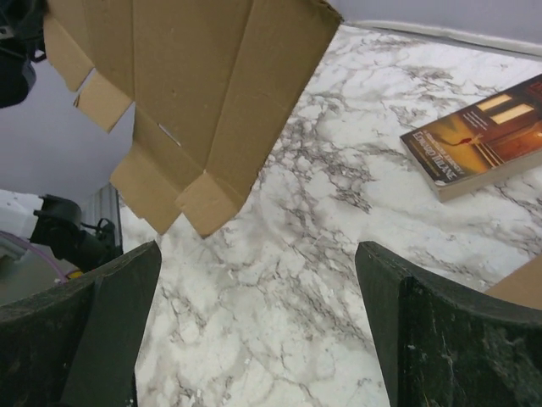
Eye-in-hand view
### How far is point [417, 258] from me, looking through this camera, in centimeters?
36 centimeters from the camera.

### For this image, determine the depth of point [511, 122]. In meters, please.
That's 0.40 meters.

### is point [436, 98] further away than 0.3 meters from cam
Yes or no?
yes

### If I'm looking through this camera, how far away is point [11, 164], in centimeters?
Approximately 77 centimeters.

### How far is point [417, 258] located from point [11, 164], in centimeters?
Around 88 centimeters, point to point.

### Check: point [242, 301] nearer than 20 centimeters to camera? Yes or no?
no

